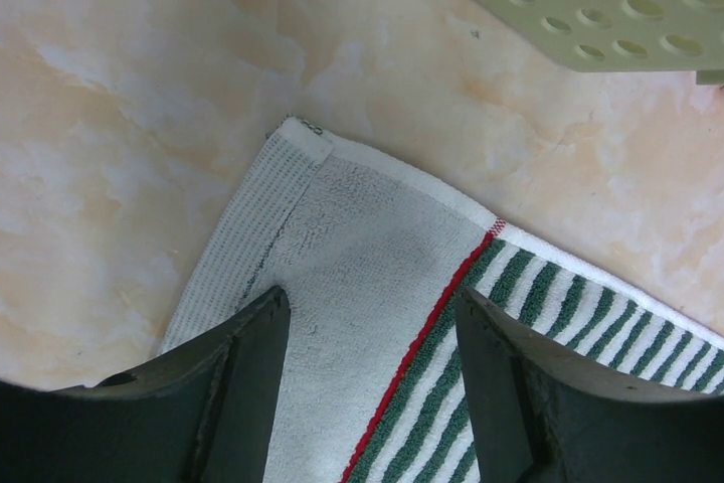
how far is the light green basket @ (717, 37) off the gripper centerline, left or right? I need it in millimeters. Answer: For the light green basket @ (717, 37): 73 millimeters right.
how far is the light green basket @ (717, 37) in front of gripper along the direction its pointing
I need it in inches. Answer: About 0.4 inches along the axis.
